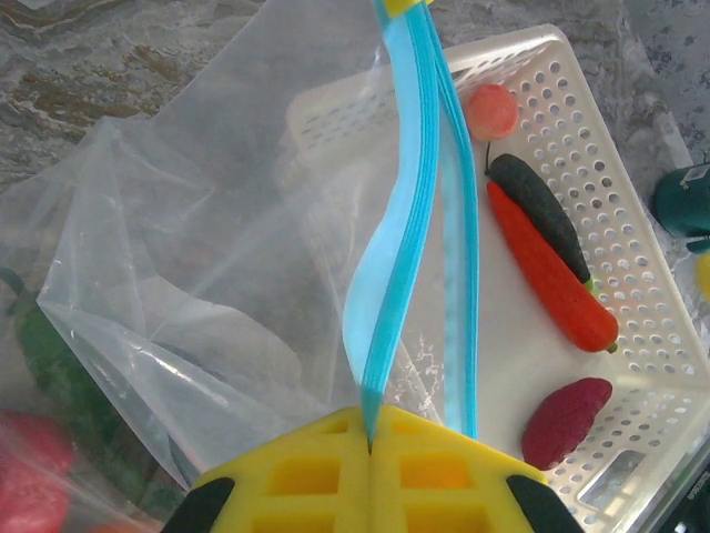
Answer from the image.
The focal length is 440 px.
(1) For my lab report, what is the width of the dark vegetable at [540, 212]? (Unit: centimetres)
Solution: 2.9 centimetres
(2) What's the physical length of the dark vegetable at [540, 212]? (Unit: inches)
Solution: 4.6 inches
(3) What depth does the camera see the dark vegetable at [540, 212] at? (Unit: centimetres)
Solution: 37.4 centimetres
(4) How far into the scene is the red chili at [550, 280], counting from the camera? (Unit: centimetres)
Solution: 37.8 centimetres
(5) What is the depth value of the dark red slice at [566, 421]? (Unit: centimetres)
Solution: 35.2 centimetres
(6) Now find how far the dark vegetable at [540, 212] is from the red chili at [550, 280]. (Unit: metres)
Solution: 0.060 metres
